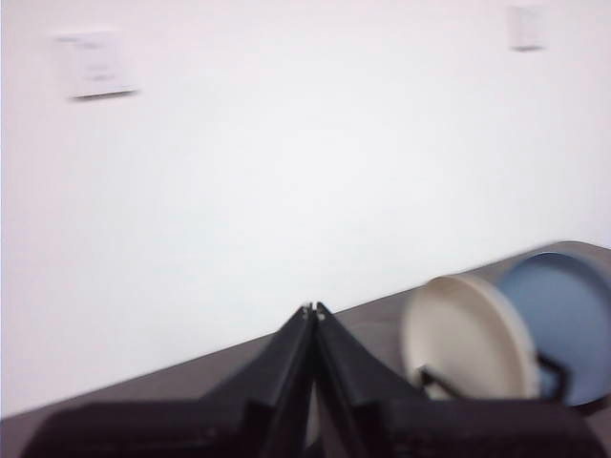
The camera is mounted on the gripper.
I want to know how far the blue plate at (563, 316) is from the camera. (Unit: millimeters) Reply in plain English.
The camera is separated from the blue plate at (563, 316) by 574 mm.

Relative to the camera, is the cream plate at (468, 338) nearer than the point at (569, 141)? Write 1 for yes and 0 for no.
1

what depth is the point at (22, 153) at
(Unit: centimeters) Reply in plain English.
Seen from the camera, the point at (22, 153) lies at a depth of 63.8 cm.

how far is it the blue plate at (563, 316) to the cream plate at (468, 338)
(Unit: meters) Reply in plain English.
The cream plate at (468, 338) lies at a distance from the blue plate at (563, 316) of about 0.150 m.

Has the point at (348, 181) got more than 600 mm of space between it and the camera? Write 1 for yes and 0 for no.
1

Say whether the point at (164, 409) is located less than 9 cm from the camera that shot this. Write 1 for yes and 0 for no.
1

